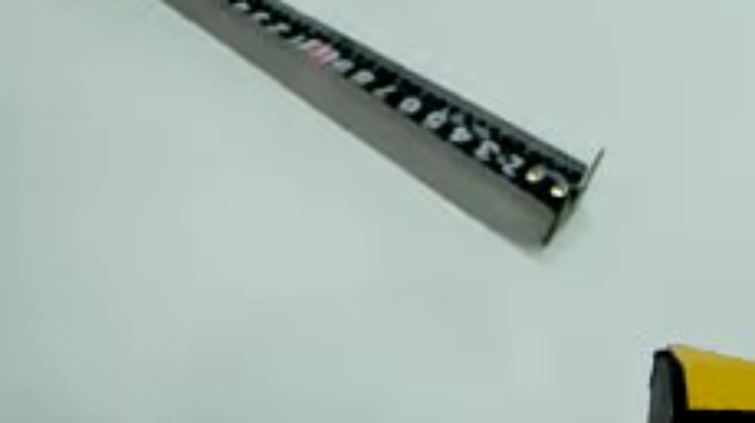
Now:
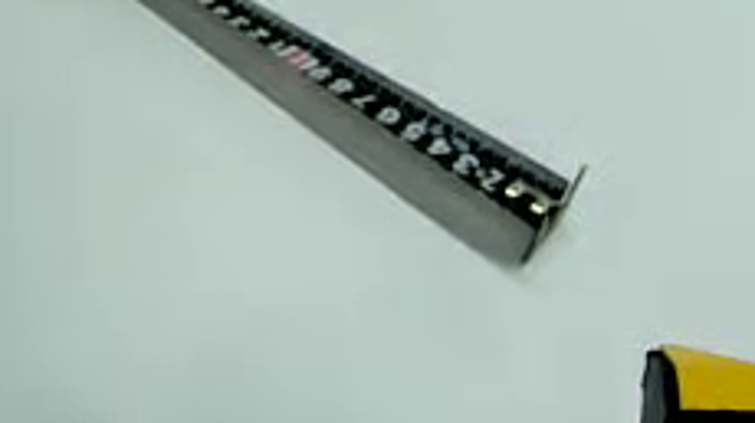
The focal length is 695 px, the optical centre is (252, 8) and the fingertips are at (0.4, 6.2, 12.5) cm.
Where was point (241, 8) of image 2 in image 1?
[261, 3]
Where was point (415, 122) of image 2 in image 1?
[436, 112]
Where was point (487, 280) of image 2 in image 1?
[502, 269]
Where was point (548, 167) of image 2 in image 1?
[566, 152]
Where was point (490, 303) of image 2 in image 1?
[501, 296]
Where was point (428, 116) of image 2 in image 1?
[448, 105]
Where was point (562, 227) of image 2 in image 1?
[581, 212]
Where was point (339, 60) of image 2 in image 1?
[360, 53]
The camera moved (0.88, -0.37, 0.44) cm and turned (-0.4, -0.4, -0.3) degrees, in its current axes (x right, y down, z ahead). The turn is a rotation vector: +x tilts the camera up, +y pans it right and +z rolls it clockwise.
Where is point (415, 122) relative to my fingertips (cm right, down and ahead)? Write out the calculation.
Match in image 1: (436, 112)
Lens distortion: too large to triangulate
Depth by eye ≈ 21.0 cm
Right of the camera ≈ 5.1 cm
Down from the camera ≈ 3.6 cm
From the fingertips = (right, down, depth) - fingertips = (5.1, 3.6, 21.0) - (0.4, 6.2, 12.5) = (4.7, -2.6, 8.5) cm
Would the fingertips close on that exact spot? no
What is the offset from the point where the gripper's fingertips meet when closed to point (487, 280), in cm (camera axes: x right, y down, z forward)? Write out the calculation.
Match in image 1: (502, 269)
Lens distortion: too large to triangulate
Depth by eye ≈ 17.4 cm
Right of the camera ≈ 6.5 cm
Down from the camera ≈ 7.5 cm
From the fingertips = (right, down, depth) - fingertips = (6.5, 7.5, 17.4) - (0.4, 6.2, 12.5) = (6.1, 1.3, 4.9) cm
Would the fingertips close on that exact spot? no
